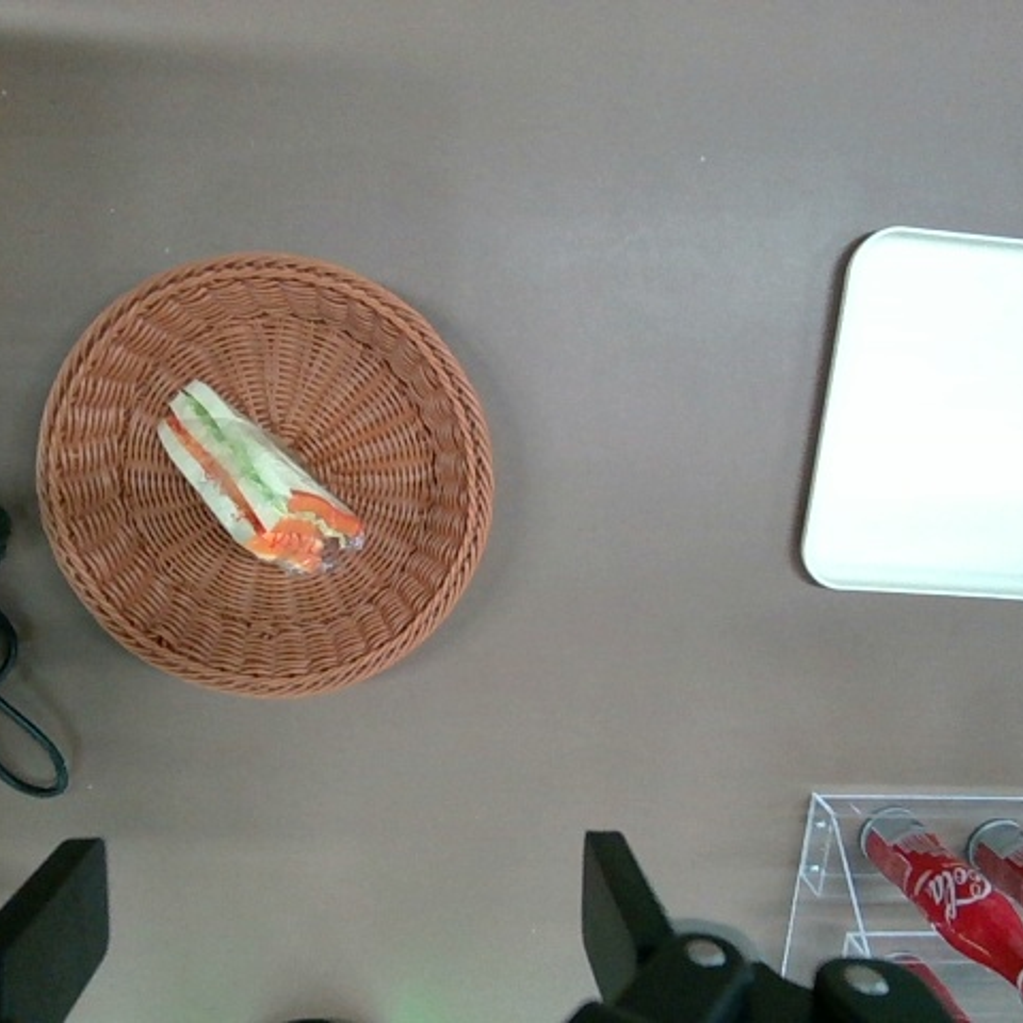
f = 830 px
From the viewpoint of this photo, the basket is 55.9 centimeters away.
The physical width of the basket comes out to 29.1 centimeters.
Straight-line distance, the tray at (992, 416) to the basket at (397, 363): 44.6 centimeters.
